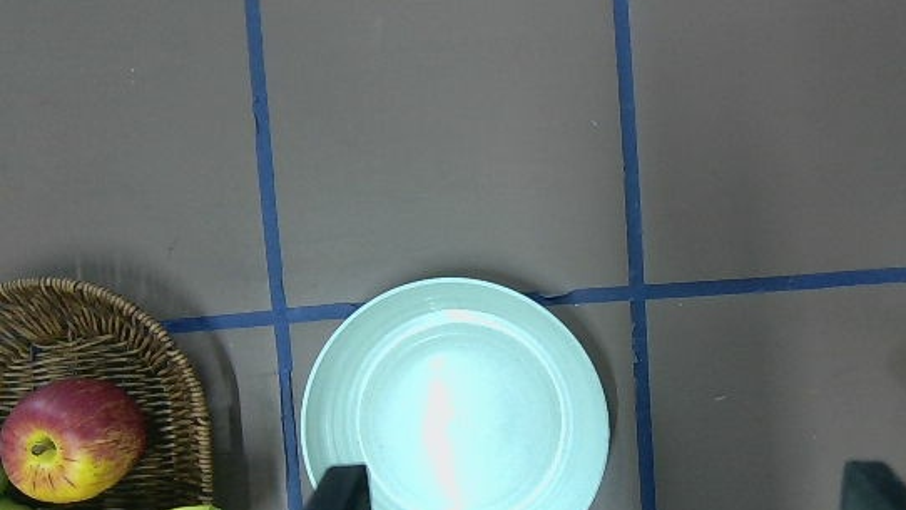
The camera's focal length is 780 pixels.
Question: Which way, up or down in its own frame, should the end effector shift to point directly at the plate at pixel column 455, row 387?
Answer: down

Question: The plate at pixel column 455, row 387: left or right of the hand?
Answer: left

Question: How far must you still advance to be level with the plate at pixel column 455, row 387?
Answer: 0.342 meters

